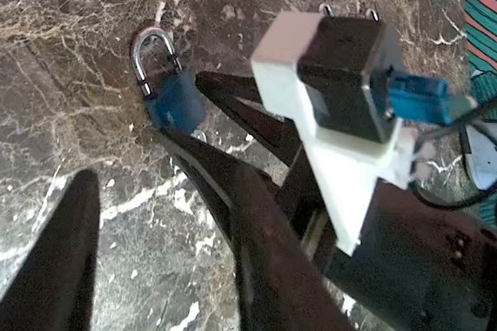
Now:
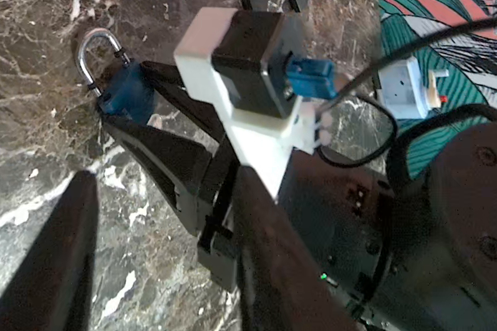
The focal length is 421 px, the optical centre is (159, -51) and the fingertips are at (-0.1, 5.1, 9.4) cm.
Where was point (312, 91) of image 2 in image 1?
[419, 114]
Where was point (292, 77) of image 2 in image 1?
[395, 95]
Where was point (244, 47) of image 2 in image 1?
[339, 55]
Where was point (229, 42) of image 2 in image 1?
[318, 50]
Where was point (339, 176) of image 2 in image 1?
[434, 219]
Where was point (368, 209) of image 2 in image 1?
[472, 262]
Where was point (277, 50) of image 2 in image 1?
[378, 62]
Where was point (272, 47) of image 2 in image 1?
[374, 57]
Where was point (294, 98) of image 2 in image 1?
[394, 120]
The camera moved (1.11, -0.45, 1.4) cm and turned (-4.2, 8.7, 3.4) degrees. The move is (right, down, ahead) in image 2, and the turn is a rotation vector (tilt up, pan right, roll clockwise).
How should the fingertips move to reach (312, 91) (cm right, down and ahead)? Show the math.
In image 1: (419, 114)
Lens distortion: small, but non-square pixels can throw off triangulation
Estimated depth ≈ 16.4 cm
Right of the camera ≈ 6.0 cm
Down from the camera ≈ 5.2 cm
Offset = (right, down, depth) − fingertips = (6.0, 5.2, 16.4) − (-0.1, 5.1, 9.4) = (6.1, 0.1, 7.0) cm
Would the fingertips close on that exact spot? no
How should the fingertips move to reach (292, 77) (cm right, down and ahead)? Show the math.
In image 1: (395, 95)
Lens distortion: small, but non-square pixels can throw off triangulation
Estimated depth ≈ 16.5 cm
Right of the camera ≈ 5.2 cm
Down from the camera ≈ 4.7 cm
Offset = (right, down, depth) − fingertips = (5.2, 4.7, 16.5) − (-0.1, 5.1, 9.4) = (5.3, -0.4, 7.1) cm
Would the fingertips close on that exact spot? no
